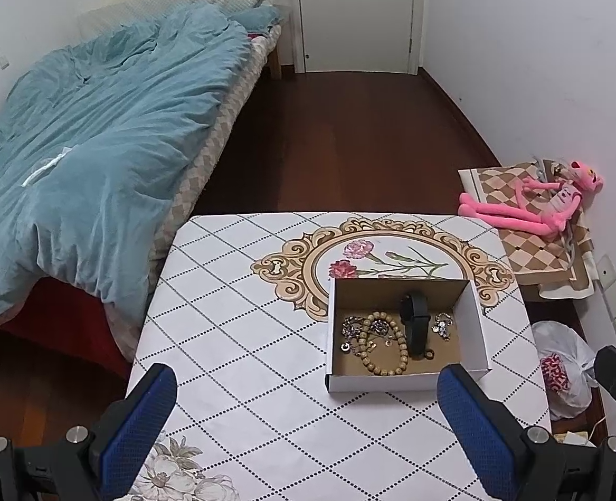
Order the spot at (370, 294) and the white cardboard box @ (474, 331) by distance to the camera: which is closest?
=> the white cardboard box @ (474, 331)
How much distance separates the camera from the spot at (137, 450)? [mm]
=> 72mm
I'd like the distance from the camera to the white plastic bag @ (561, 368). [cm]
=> 56.5cm
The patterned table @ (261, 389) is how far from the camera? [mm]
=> 363mm
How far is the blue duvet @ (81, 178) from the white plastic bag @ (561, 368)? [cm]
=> 105.8cm
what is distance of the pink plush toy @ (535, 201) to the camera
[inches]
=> 34.1in
